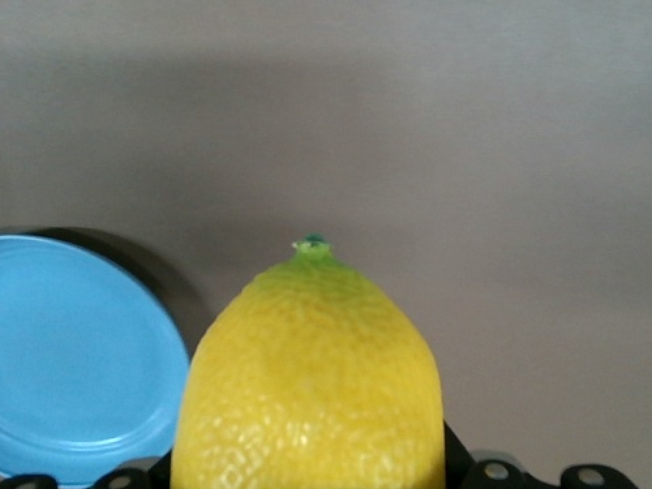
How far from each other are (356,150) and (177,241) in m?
0.13

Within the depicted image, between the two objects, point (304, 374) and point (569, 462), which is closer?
point (304, 374)

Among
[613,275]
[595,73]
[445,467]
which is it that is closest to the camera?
[445,467]

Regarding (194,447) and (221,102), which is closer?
(194,447)

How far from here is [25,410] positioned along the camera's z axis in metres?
0.38

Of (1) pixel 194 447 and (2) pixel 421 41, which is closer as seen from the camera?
(1) pixel 194 447

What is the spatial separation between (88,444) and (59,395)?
0.04 m

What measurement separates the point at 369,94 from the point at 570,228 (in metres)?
0.16

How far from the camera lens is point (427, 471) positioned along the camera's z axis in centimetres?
10.4

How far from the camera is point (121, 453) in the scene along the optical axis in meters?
0.38

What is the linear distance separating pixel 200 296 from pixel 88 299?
0.236 ft

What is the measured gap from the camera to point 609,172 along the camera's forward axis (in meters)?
0.30

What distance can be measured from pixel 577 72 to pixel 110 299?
0.33 metres

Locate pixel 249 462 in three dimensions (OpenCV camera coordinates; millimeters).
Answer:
(-14, 41, 97)

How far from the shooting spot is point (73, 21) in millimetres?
296

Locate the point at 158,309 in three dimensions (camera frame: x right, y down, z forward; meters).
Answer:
(-0.107, 0.042, 0.331)

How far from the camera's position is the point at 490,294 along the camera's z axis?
0.34 meters

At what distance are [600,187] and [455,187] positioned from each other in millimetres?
92

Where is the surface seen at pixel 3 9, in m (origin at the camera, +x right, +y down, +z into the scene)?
(-0.185, -0.135, 0.297)

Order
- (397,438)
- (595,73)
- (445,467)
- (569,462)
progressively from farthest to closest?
1. (569,462)
2. (595,73)
3. (445,467)
4. (397,438)

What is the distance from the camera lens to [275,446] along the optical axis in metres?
0.10

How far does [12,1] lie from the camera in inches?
11.60

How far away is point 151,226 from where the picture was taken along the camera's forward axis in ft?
1.11
